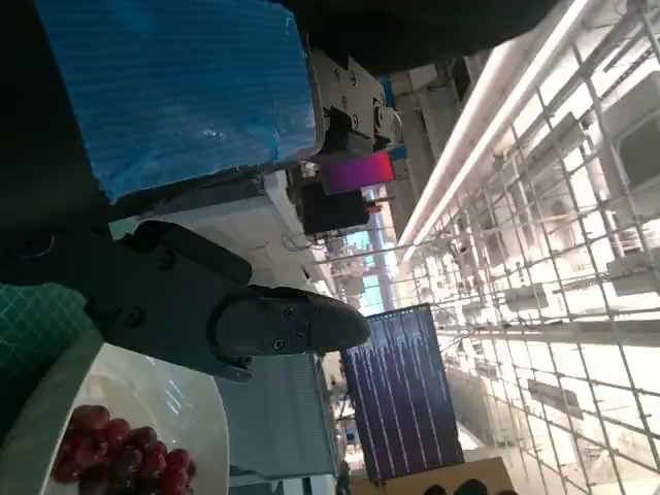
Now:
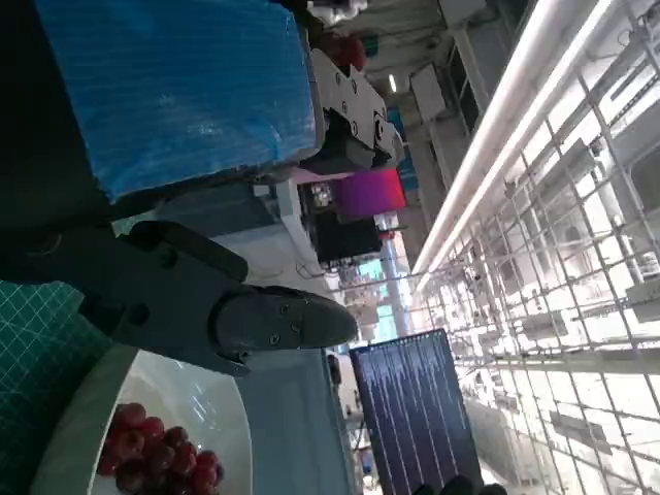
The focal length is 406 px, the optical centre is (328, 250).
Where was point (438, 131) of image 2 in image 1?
[429, 100]
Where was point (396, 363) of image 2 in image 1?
[380, 337]
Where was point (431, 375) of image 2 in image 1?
[414, 349]
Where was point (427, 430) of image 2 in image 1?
[409, 402]
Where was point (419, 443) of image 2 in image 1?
[400, 415]
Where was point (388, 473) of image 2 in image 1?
[370, 442]
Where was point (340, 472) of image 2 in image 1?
[323, 444]
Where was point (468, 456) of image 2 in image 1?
[448, 426]
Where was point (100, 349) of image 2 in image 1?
[57, 349]
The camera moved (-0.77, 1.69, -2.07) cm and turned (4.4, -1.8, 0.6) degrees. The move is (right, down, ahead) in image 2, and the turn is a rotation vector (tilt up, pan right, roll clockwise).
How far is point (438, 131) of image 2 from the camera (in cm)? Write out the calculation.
Match in image 1: (429, 100)
Lens distortion: small
With the camera's turn undone = (429, 100) rotated by (-4.4, 1.8, -0.6) degrees = (439, 132)
Shift in x = 439 - 438 = 1 px, too small to triangulate
Depth ~ 519.4 cm
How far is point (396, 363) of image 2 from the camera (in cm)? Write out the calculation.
Match in image 1: (380, 337)
Lens distortion: small
With the camera's turn undone = (380, 337) rotated by (-4.4, 1.8, -0.6) degrees = (395, 370)
Shift in y = 370 - 363 = 7 px, too small to triangulate
Depth ~ 134.8 cm
